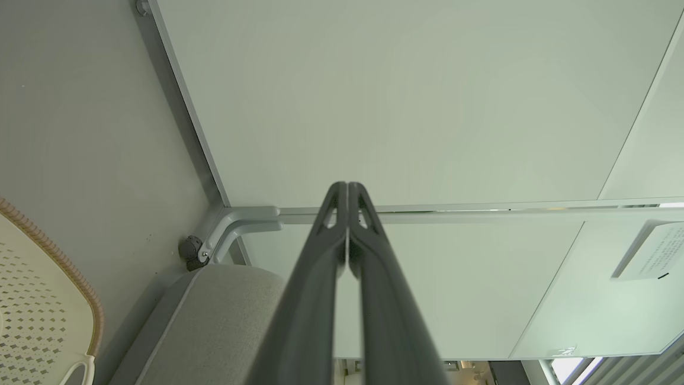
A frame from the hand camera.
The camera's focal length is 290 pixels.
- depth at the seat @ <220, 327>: 584 mm
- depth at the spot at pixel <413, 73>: 661 mm
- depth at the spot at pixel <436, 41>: 614 mm
